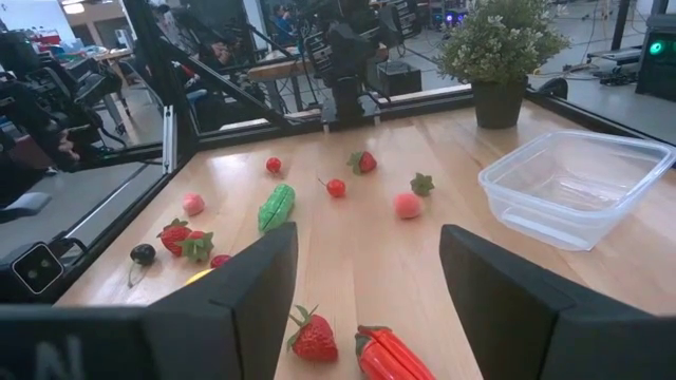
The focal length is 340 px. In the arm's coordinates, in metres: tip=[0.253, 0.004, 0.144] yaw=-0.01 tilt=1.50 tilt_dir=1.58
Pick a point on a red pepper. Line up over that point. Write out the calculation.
Red pepper: pixel (388, 362)
Going straight down, the gripper lands: below the image
Gap right in the image ~ 0.000 m
Gap up in the image ~ 0.059 m
Image right, in the arm's axes = (cos(yaw), sin(yaw)) = (cos(-0.01), sin(-0.01)) = (1.000, -0.010)
Image up, in the arm's axes = (-sin(yaw), cos(yaw)) = (0.010, 1.000)
Move = gap right * image right + gap up * image up = 0.000 * (1.000, -0.010) + 0.059 * (0.010, 1.000) = (0.001, 0.059) m
Goal = tip + move = (0.253, 0.004) + (0.001, 0.059) = (0.254, 0.063) m
Distance to move = sqrt(0.001**2 + 0.059**2) = 0.059 m
Lined up already (within 0.02 m)? 0.059 >= 0.02, so no
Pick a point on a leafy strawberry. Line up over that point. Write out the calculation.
Leafy strawberry: pixel (420, 183)
Going straight down, the gripper lands: below the image
Gap right in the image ~ 0.074 m
Gap up in the image ~ 0.304 m
Image right, in the arm's axes = (cos(yaw), sin(yaw)) = (cos(-0.01), sin(-0.01)) = (1.000, -0.010)
Image up, in the arm's axes = (-sin(yaw), cos(yaw)) = (0.010, 1.000)
Move = gap right * image right + gap up * image up = 0.074 * (1.000, -0.010) + 0.304 * (0.010, 1.000) = (0.077, 0.303) m
Goal = tip + move = (0.253, 0.004) + (0.077, 0.303) = (0.330, 0.307) m
Distance to move = sqrt(0.077**2 + 0.303**2) = 0.313 m
Lined up already (within 0.02 m)? 0.313 >= 0.02, so no
